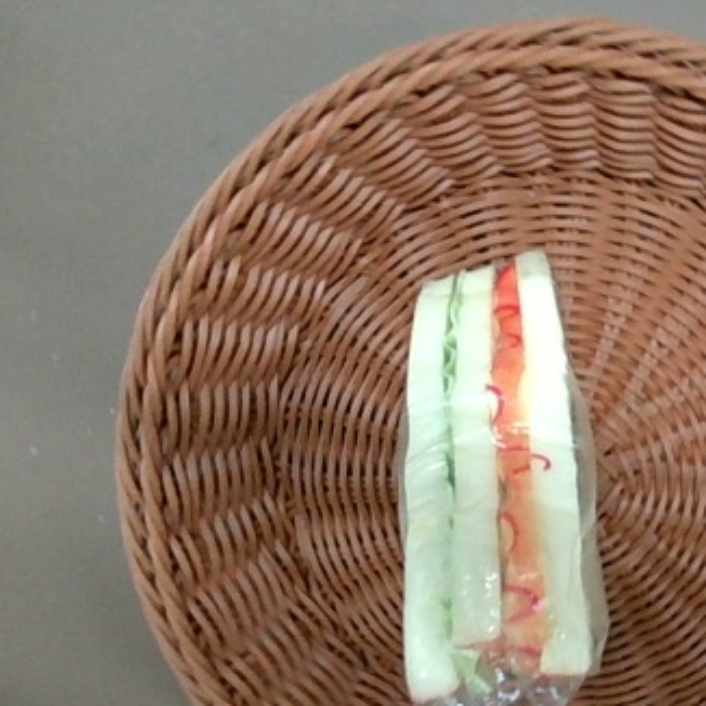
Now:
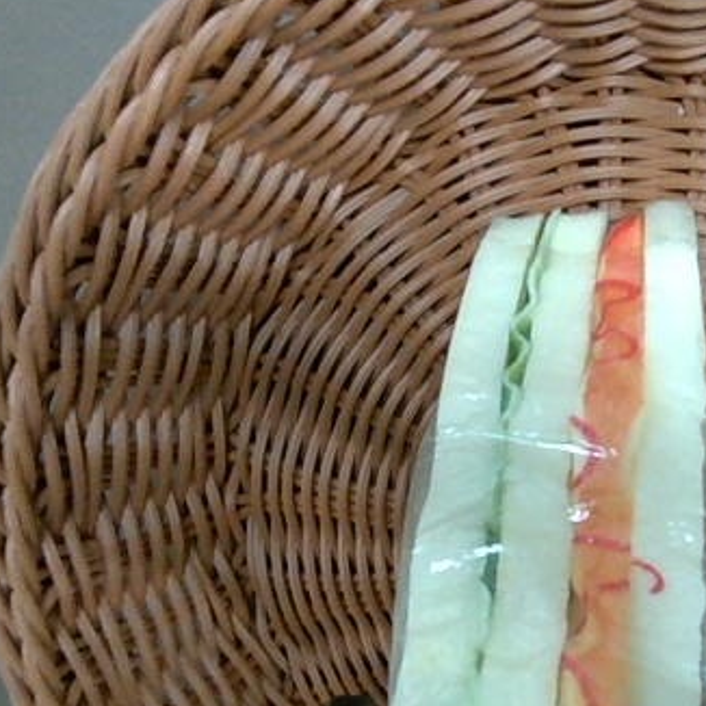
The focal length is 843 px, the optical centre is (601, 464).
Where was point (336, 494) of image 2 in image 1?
[353, 486]
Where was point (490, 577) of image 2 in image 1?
[451, 477]
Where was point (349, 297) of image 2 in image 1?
[340, 352]
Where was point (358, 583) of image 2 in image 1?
[378, 546]
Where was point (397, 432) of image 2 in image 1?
[386, 435]
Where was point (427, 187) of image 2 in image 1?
[379, 271]
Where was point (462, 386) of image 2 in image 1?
[419, 382]
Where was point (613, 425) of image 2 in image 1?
[509, 383]
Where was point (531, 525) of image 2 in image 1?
[470, 445]
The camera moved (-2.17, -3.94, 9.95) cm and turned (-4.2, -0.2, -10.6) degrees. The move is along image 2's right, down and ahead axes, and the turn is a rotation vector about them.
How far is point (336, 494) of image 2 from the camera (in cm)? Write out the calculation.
In image 1: (353, 486)
Lens distortion: small
With the camera's turn undone = (353, 486) rotated by (4.2, 0.2, 10.6) degrees = (361, 379)
Parallax in y = 379 − 494 = -115 px
Pixels from centre = 379 − 464 = -85 px
Depth = (focal length × move down − pixels from centre × move ahead) ÷ parallax = (843 × (-3.94) − (-85) × 9.95) ÷ (-115) = (-3321.42 − (-845.75)) ÷ (-115) = -2475.67 ÷ (-115) = 21.5 cm
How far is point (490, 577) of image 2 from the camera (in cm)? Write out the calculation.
In image 1: (451, 477)
Lens distortion: small
With the camera's turn undone = (451, 477) rotated by (4.2, 0.2, 10.6) degrees = (459, 388)
Parallax in y = 388 − 577 = -189 px
Pixels from centre = 388 − 464 = -76 px
Depth = (focal length × move down − pixels from centre × move ahead) ÷ parallax = (843 × (-3.94) − (-76) × 9.95) ÷ (-189) = (-3321.42 − (-756.2)) ÷ (-189) = -2565.22 ÷ (-189) = 13.6 cm
